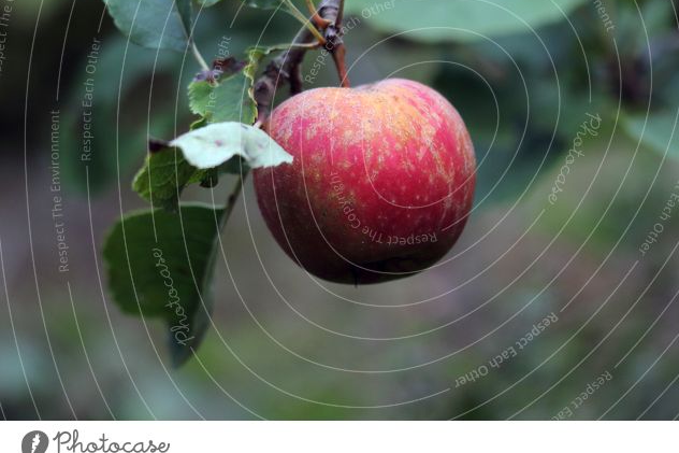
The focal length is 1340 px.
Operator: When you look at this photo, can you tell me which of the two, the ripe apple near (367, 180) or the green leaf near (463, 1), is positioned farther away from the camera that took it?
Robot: green leaf
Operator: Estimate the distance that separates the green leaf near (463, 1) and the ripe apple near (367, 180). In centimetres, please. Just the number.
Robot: 20.8
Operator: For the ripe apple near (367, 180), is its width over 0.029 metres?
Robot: Yes
